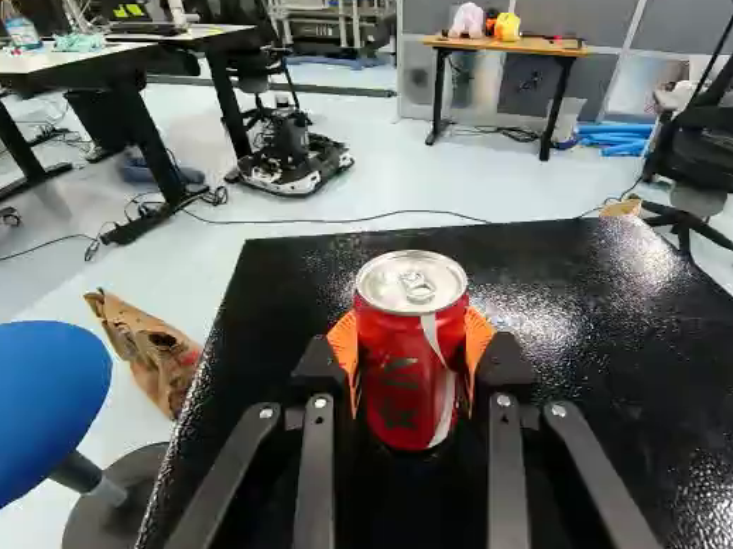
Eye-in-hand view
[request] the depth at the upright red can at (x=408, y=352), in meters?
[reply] I'd say 0.160 m.
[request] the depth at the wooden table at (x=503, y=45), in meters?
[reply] I'd say 1.960 m.
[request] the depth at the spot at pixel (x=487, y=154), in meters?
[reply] I'd say 2.401 m.
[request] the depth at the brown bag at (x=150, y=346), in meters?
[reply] I'd say 0.933 m.
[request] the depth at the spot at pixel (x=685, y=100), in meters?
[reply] I'd say 1.323 m.
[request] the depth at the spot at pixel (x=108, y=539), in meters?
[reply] I'd say 0.793 m.
